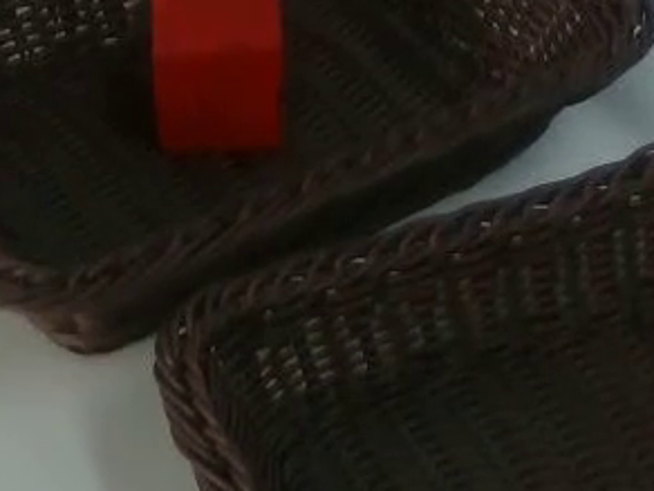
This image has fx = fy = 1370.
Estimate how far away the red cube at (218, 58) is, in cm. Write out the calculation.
Real span ≈ 4.8 cm
Endpoints: (153, 61), (282, 56)
Span in pixels = √((282 − 153)² + (61 − 56)²) = 129 px
Distance from the camera = focal length × real span ÷ span in pixels = 1370 × 4.8 ÷ 129 = 51.0 cm
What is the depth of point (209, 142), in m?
0.543
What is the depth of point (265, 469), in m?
0.458
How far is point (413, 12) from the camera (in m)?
0.604
